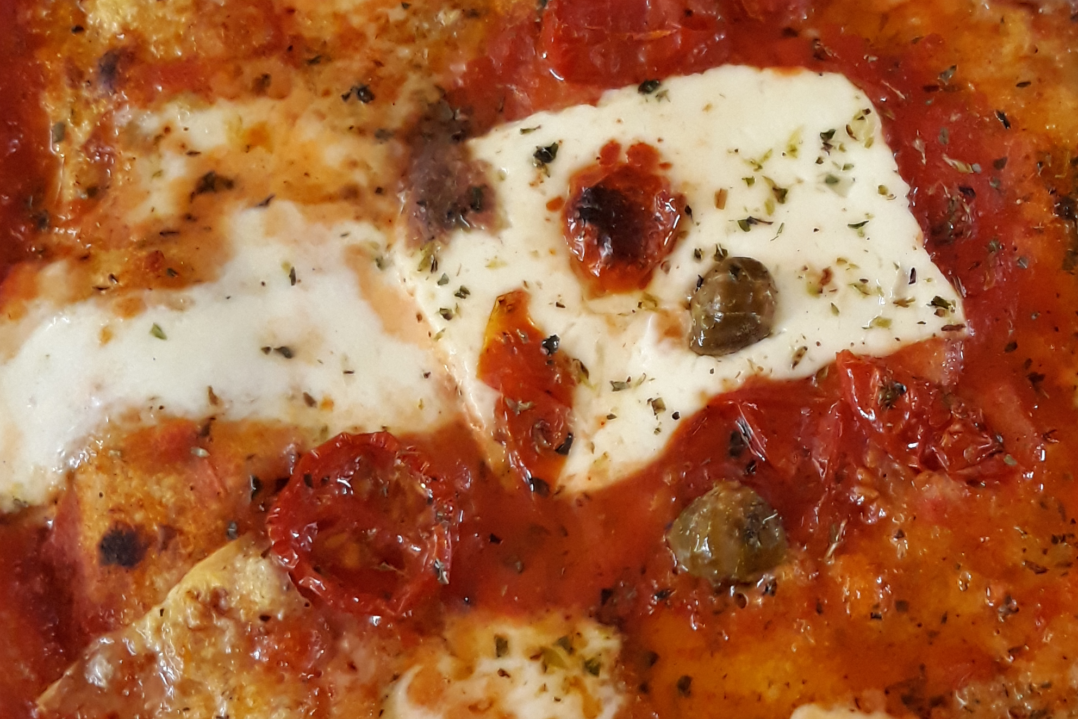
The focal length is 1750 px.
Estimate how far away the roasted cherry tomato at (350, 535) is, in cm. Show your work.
Edges: (371, 432), (371, 615)
Real size ≈ 2.3 cm
Apparent size = 615 − 432 = 183 px
Distance from the camera = focal length × real size / apparent size = 1750 × 2.3 / 183 = 22.0 cm
